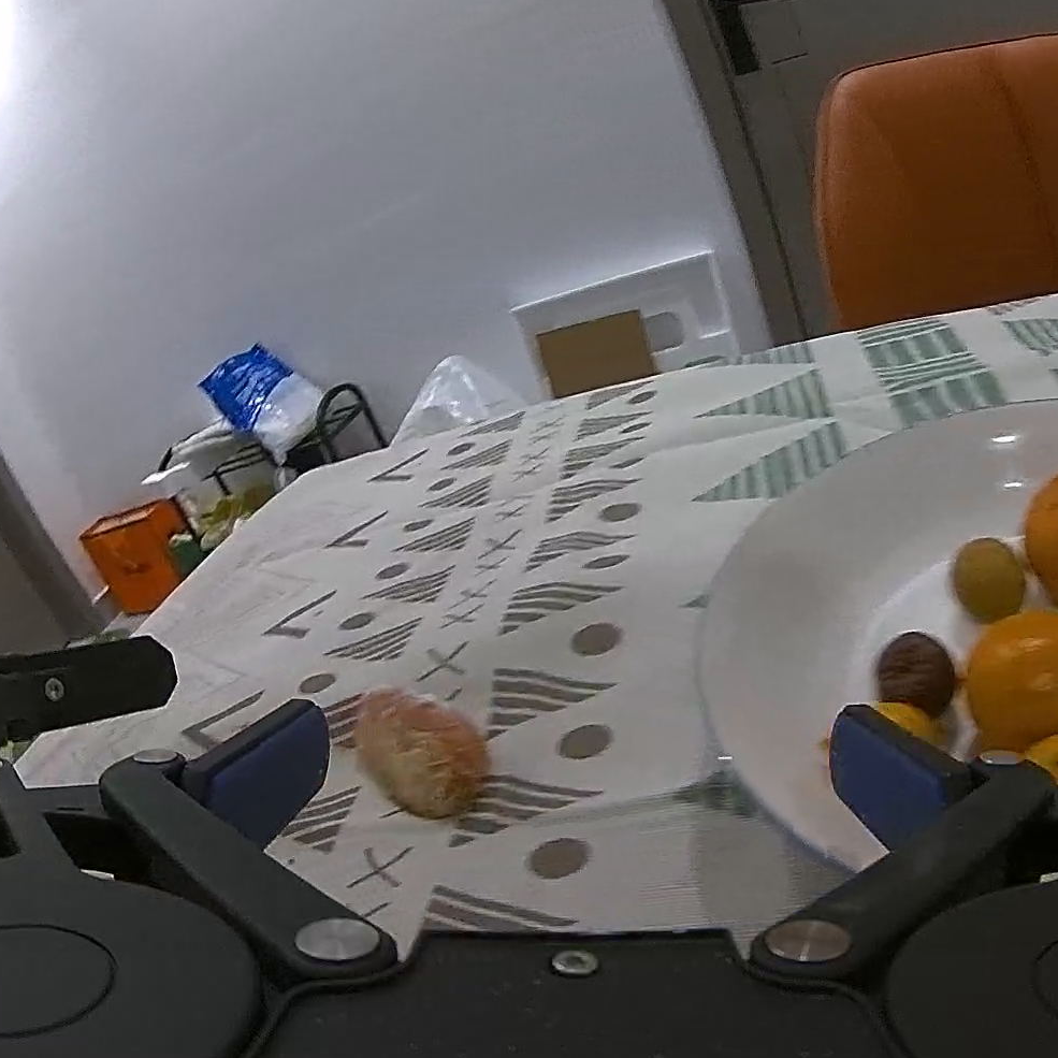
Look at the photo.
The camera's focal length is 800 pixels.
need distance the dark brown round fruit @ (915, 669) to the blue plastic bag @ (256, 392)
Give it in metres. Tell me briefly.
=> Just about 1.939 m.
